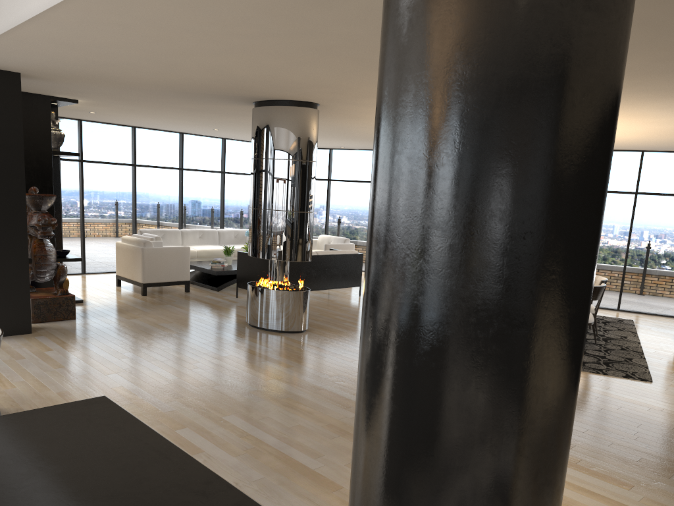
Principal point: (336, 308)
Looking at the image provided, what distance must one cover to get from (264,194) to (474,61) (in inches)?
206

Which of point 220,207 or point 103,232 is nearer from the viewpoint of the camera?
point 103,232

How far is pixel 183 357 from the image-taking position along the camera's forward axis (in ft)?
19.4

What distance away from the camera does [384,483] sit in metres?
2.27

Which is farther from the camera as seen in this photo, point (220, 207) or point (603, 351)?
point (220, 207)

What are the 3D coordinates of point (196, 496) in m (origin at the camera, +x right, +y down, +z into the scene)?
(-0.30, 0.40, 1.23)

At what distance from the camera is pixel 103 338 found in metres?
6.41

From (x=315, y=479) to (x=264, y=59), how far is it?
3.26m

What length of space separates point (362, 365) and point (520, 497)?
0.78m

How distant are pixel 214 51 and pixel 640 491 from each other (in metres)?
4.32

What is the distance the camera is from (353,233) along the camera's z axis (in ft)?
44.0

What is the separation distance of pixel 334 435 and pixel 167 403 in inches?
55.4

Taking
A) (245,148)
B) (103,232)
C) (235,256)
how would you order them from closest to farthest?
1. (103,232)
2. (235,256)
3. (245,148)

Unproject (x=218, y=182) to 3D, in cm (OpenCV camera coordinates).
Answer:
(-251, -269, 1235)

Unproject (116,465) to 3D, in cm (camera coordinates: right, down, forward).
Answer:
(-51, 36, 135)

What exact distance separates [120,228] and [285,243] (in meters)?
5.47

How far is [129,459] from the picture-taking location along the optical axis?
1.38 m

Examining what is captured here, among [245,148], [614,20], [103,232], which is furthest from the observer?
[245,148]

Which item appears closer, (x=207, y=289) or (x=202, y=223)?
(x=207, y=289)

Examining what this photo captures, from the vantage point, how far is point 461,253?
2.01 metres

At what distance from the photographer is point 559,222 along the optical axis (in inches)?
78.9

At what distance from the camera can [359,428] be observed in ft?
7.71

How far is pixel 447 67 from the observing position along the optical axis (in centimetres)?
192
